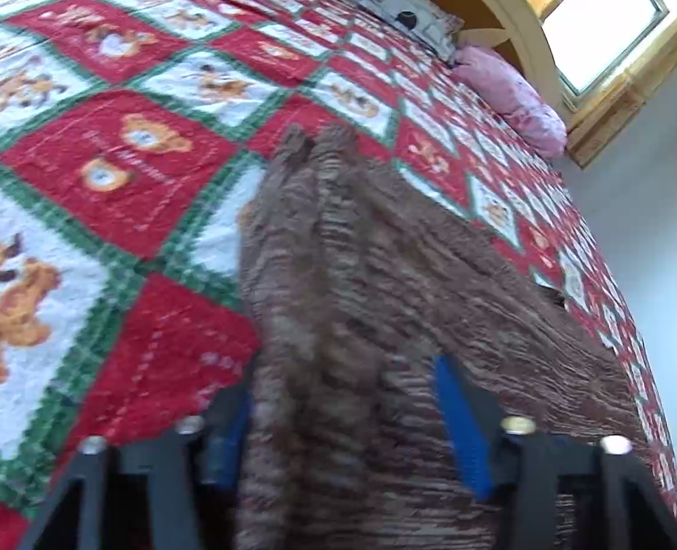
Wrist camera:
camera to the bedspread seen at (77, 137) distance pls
118mm.
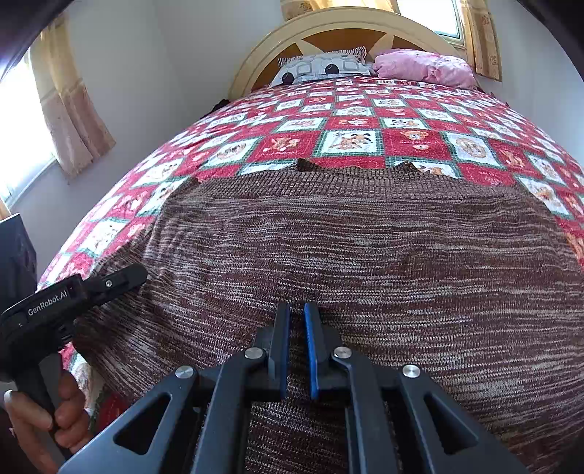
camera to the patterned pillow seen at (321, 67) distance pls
938mm.
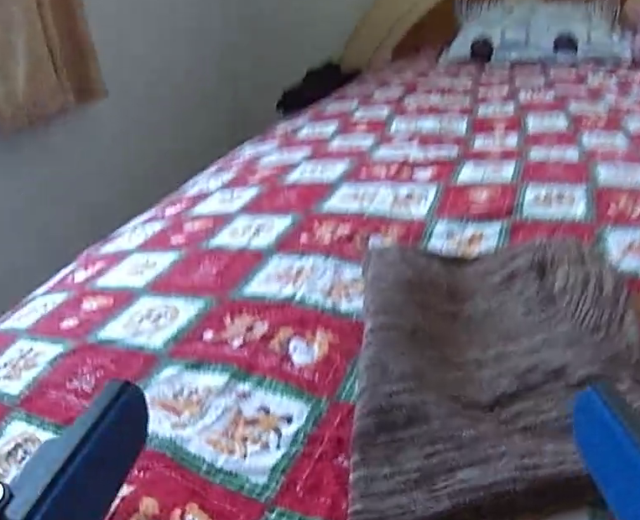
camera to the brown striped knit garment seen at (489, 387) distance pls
293mm.
